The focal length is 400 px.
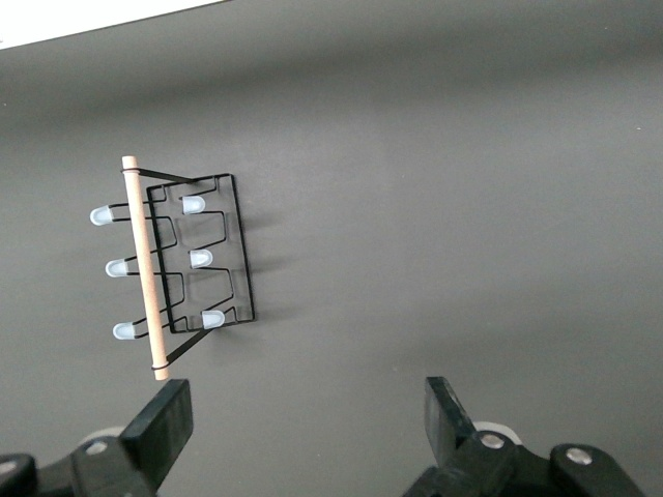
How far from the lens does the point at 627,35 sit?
56.7 centimetres

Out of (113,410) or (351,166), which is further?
(113,410)

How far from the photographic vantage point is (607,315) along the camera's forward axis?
59.7 cm

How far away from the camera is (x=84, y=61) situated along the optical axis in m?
0.599

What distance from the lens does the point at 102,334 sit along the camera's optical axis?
0.630 meters

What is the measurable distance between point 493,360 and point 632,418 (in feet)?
0.753

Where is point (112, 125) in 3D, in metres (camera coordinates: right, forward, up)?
(-0.338, 0.605, 0.193)

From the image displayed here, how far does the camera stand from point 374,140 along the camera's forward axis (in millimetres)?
591

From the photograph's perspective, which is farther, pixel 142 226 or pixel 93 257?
pixel 93 257

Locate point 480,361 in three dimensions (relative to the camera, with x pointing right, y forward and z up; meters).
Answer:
(0.222, 0.610, -0.166)

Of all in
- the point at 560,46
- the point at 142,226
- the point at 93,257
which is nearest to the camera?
the point at 142,226

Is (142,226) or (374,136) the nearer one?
(142,226)

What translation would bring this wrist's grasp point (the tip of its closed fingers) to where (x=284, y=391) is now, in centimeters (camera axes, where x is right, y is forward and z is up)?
(-6.8, 46.1, -15.5)

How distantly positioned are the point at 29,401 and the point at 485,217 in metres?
0.774

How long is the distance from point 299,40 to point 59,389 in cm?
66.2

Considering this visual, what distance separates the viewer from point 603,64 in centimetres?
57.1

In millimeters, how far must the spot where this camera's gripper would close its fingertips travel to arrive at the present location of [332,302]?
448

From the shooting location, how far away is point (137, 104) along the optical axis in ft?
1.971

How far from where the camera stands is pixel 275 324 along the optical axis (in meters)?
0.618

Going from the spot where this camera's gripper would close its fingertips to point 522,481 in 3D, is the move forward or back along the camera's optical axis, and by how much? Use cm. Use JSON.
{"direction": "back", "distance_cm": 6.6}

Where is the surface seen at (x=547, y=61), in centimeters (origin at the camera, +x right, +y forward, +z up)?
(30.7, 57.4, 27.6)

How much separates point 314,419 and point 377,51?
1.855 feet

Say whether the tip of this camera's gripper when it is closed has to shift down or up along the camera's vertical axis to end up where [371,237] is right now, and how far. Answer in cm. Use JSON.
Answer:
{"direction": "up", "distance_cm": 8.5}

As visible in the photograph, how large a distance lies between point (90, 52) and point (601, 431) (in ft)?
3.170

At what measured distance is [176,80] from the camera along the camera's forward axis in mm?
596

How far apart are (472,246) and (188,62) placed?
505 millimetres

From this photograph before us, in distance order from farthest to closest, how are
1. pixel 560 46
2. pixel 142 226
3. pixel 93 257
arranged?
1. pixel 93 257
2. pixel 560 46
3. pixel 142 226
